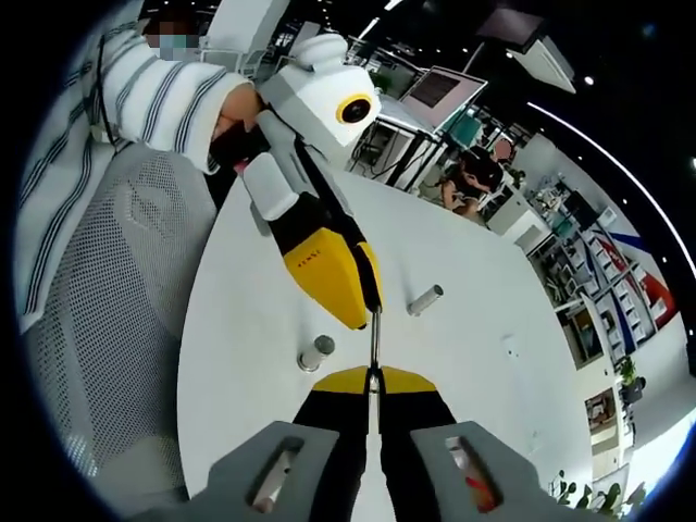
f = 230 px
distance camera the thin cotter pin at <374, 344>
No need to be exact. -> 5 in
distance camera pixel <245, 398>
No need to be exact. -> 7 in
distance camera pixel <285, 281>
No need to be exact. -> 11 in
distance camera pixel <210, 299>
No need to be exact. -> 9 in
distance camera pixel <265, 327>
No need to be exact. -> 9 in
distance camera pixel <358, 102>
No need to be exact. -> 5 in
